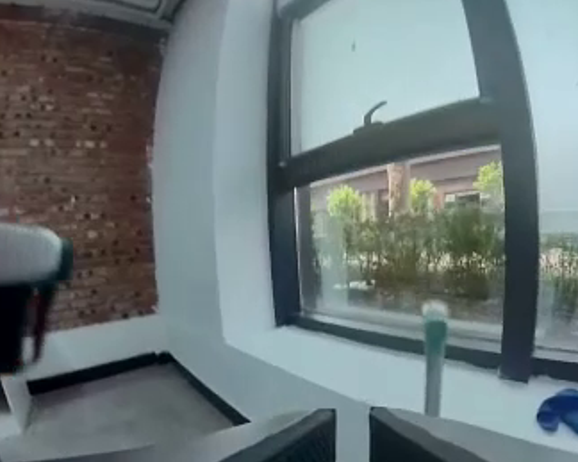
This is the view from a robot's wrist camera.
**i need the depth for point 525,75
Options: 472 mm | 881 mm | 1645 mm**
472 mm

**Depth of point 511,227 from the viewer?
Options: 1056 mm | 2294 mm | 4982 mm | 486 mm**
486 mm

**how far away is point 300,248 from point 511,227
Options: 455 mm | 239 mm | 868 mm**
868 mm

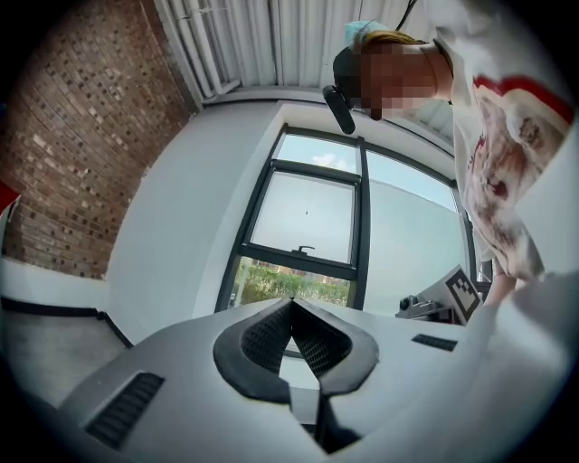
**i need the depth for point 328,170
Options: 2503 mm | 1195 mm**
1195 mm

**Depth of point 370,137 from the viewer?
Options: 1330 mm | 2711 mm | 652 mm**
1330 mm

**how far away is point 367,134 from point 369,290
Options: 1690 mm | 720 mm | 1103 mm | 470 mm**
1690 mm

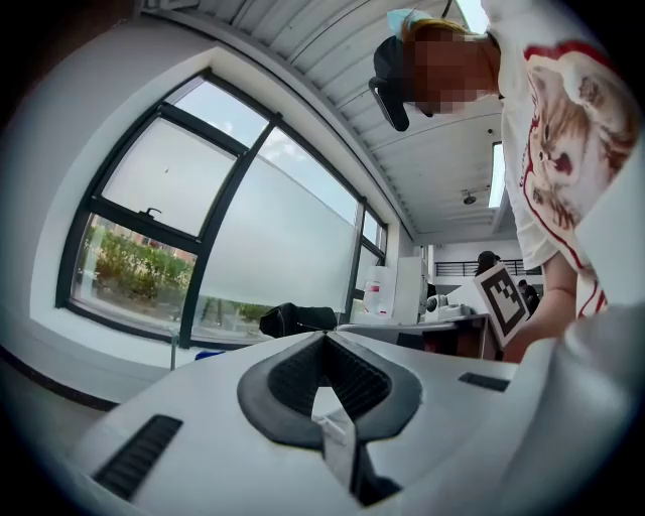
**i need the depth for point 326,154
Options: 1737 mm | 3134 mm**
1737 mm

**Depth of point 262,302 from the viewer?
Options: 2441 mm | 1195 mm**
1195 mm

**how far away is point 366,189 from point 457,256
Options: 11794 mm | 6999 mm**
6999 mm

